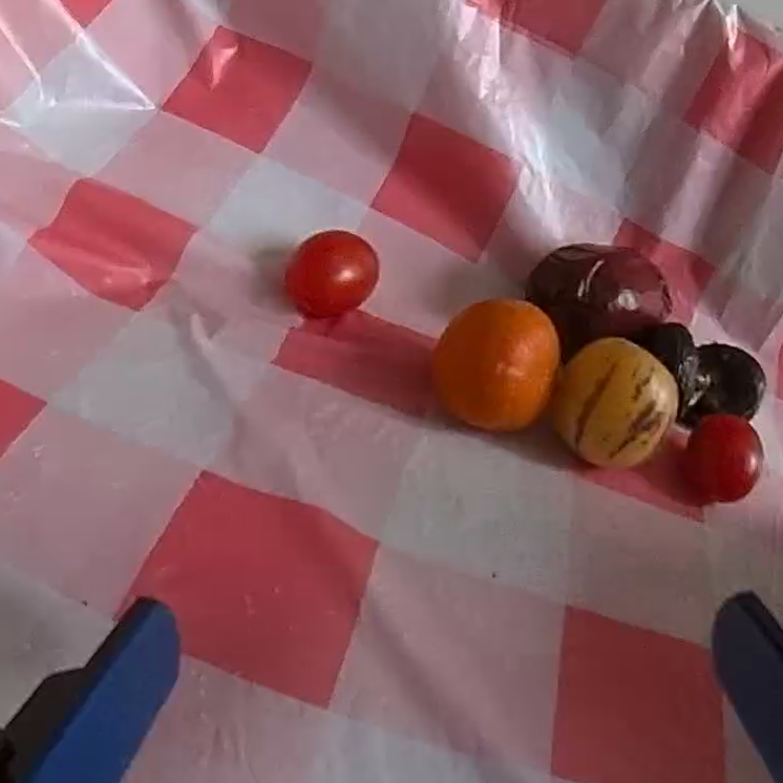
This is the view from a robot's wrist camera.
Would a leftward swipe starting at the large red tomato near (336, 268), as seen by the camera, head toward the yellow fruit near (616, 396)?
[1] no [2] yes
1
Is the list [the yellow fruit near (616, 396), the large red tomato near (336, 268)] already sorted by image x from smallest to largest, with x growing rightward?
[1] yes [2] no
2
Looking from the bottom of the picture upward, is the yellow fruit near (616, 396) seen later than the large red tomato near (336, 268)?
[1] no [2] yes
1
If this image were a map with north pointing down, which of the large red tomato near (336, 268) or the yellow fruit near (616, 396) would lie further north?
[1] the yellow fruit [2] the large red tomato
1
